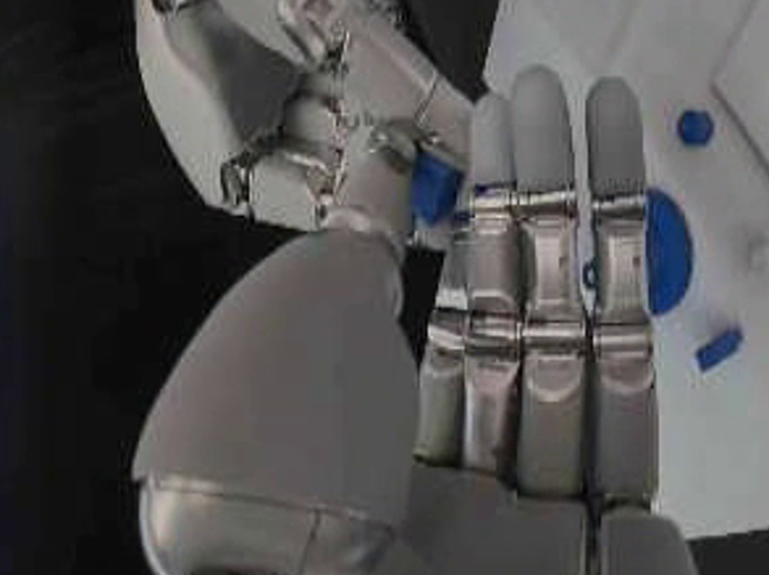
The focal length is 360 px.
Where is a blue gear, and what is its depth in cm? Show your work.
Position in the image: (657, 255)
Endpoints: (670, 198), (670, 311)
Span in pixels = 311 - 198 = 113 px
True span ≈ 4.8 cm
Depth = focal length · true span / span in pixels = 360 · 4.8 / 113 = 15.3 cm
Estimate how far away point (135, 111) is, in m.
0.885
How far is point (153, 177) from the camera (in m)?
0.791
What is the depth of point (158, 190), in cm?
77.7
